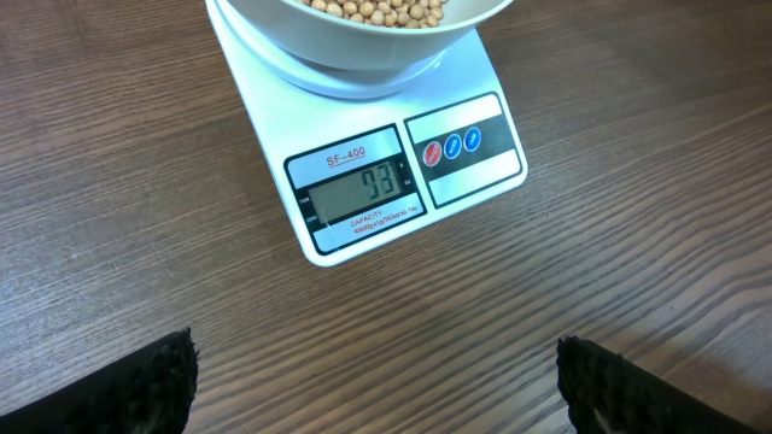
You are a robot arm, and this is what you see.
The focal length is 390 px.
- jaw alignment to the scale near (272, 110): left 6 cm, then up 3 cm
- fingertips to the scale near (272, 110) along approach axis: 14 cm
